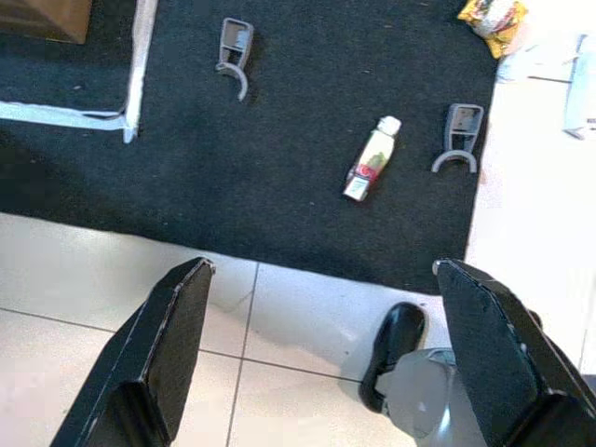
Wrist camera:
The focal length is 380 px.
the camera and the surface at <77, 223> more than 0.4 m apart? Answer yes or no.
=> yes
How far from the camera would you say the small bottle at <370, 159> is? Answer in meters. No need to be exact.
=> 0.64 m
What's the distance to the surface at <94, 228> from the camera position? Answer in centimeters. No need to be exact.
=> 69 cm
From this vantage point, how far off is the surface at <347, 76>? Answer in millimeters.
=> 643 mm
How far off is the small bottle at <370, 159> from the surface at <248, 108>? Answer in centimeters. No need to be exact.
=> 23 cm
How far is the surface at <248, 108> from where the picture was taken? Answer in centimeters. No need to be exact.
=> 66 cm
